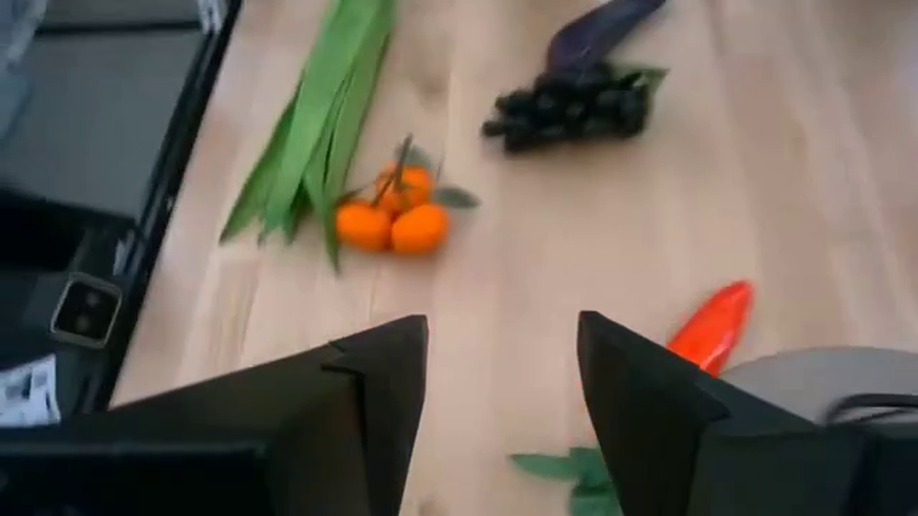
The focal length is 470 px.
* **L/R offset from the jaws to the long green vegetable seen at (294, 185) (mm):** left by 134
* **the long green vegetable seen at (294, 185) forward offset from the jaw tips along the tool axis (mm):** 254
